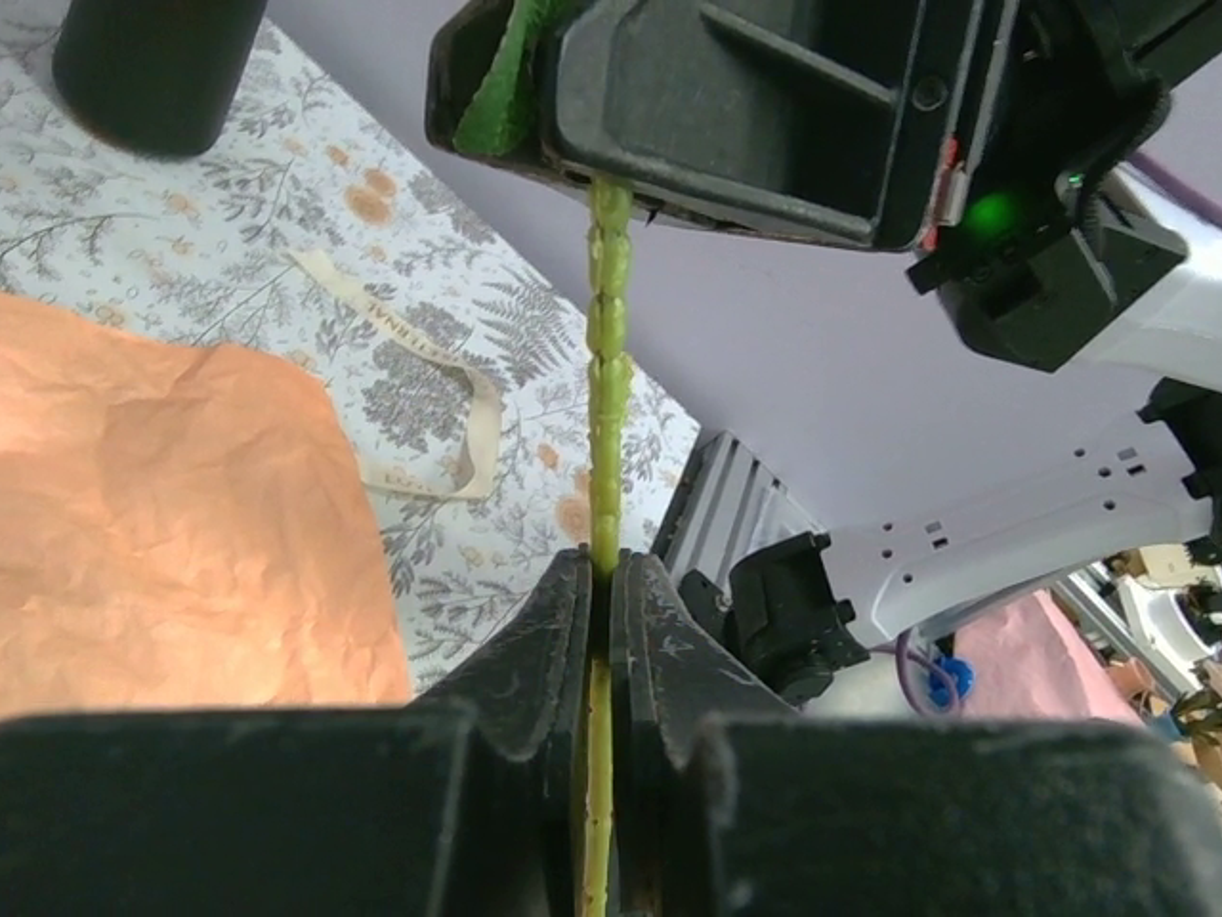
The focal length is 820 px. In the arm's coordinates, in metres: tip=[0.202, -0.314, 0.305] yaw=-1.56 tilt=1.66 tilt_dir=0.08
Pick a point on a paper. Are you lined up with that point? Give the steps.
Paper: at (94, 530)
Spot straight below the gripper: below the picture
Error right in the picture ≈ -0.089 m
Error up in the picture ≈ 0.153 m
Picture right, in the arm's axes = (cos(yaw), sin(yaw)) = (cos(-1.56), sin(-1.56)) = (0.011, -1.000)
Picture up, in the arm's axes = (-sin(yaw), cos(yaw)) = (1.000, 0.011)
Move = error right × picture right + error up × picture up = -0.089 × (0.011, -1.000) + 0.153 × (1.000, 0.011) = (0.152, 0.091) m
Goal = tip + move = (0.202, -0.314) + (0.152, 0.091) = (0.354, -0.223) m
Distance to move = √(0.152² + 0.091²) = 0.177 m
Lined up (within 0.02 m)? 0.177 ≥ 0.02, so no
